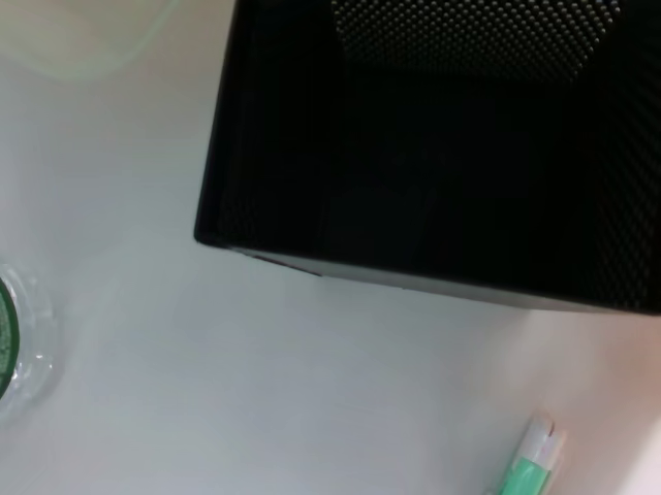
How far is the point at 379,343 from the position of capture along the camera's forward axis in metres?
0.202

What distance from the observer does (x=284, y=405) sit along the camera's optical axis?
0.670 feet

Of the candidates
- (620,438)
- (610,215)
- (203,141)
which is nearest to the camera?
(610,215)

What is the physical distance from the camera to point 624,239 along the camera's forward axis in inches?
4.73

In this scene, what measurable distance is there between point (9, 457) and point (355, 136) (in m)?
0.160

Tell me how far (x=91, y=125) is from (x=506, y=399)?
16.9 cm

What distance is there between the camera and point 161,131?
8.66 inches

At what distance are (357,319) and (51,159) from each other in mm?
123

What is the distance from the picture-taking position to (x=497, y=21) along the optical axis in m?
0.165

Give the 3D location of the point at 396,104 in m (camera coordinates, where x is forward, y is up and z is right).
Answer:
(0.207, 0.048, 0.019)

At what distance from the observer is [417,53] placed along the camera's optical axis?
0.626 ft

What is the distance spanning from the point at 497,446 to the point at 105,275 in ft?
0.462

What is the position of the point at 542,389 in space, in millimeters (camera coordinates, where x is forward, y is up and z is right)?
(194, -43, 63)

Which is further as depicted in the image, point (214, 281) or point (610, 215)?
point (214, 281)

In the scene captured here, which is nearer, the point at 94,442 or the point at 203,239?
the point at 203,239

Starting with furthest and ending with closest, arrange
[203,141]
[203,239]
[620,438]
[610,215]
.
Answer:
[203,141], [620,438], [610,215], [203,239]

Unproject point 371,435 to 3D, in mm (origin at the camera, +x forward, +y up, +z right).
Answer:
(199, -59, 11)

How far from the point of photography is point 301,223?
0.569 feet

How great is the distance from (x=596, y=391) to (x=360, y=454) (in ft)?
0.246

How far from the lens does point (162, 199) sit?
21.7 cm

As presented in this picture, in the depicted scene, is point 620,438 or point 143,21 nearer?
point 620,438

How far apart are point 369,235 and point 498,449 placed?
7.7 centimetres

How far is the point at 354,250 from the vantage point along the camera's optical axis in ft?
0.669
